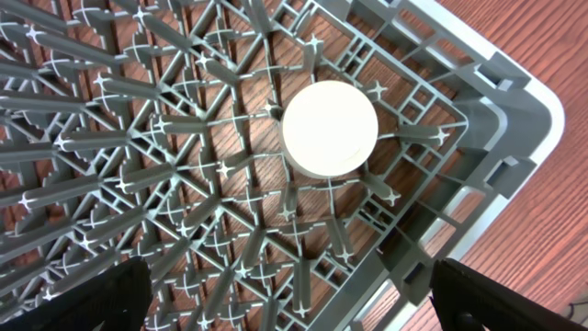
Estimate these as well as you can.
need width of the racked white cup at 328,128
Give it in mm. 57 mm or so.
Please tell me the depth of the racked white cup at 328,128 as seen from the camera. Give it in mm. Somewhere near 174 mm.
